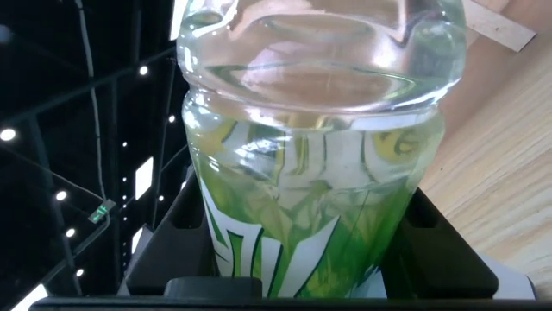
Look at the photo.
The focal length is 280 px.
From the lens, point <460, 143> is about 293 mm away.
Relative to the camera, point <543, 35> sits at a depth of 252 mm.
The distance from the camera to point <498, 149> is 236 mm.
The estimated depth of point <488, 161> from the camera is 240 mm.
